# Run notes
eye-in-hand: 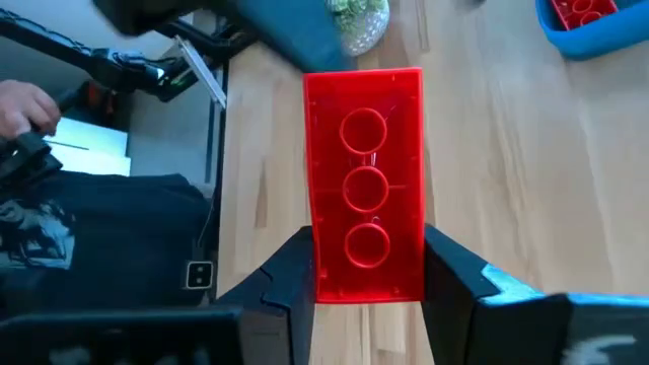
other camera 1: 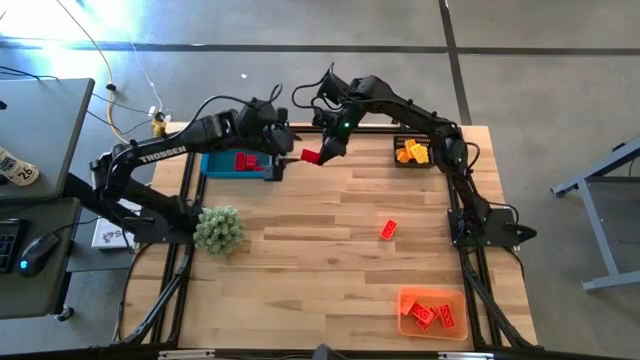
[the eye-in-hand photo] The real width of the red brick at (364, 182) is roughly 3 cm.
